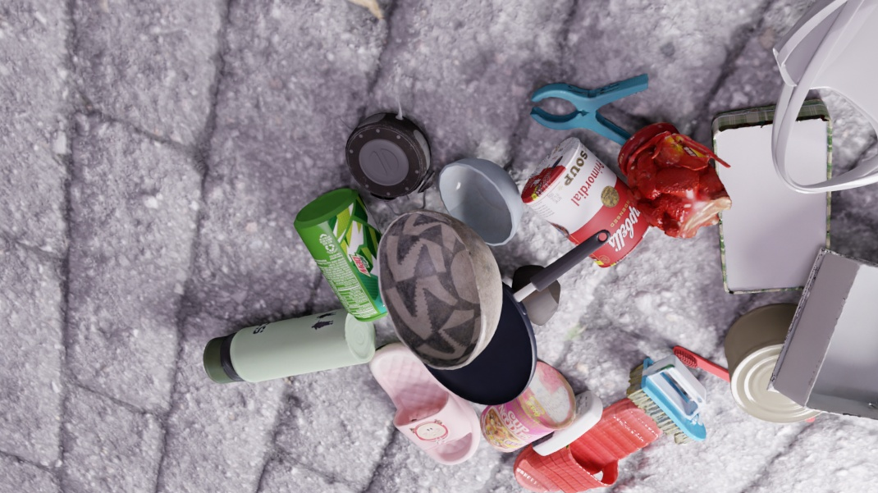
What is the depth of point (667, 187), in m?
0.697
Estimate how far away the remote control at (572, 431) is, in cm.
101.3
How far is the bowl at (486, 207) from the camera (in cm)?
82.9
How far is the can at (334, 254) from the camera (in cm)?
89.1
